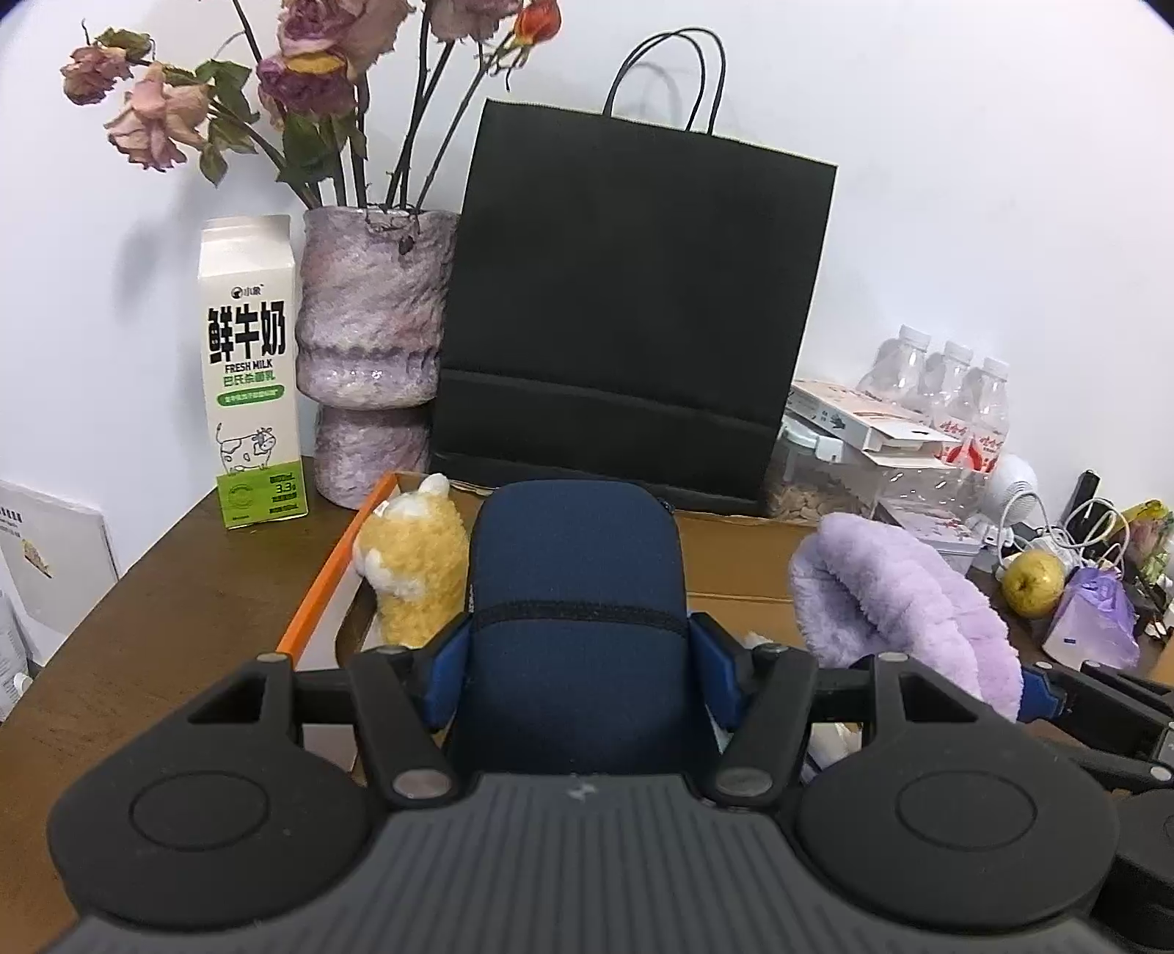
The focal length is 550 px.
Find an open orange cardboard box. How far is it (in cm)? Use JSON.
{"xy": [322, 587], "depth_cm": 22.9}
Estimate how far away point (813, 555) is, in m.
0.179
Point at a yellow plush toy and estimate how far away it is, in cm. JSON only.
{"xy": [414, 573], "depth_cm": 24.0}
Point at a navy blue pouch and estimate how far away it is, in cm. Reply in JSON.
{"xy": [577, 579], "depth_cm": 14.5}
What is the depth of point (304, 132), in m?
0.287
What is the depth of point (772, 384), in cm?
37.4
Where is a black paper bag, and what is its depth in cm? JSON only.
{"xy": [630, 309], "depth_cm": 36.0}
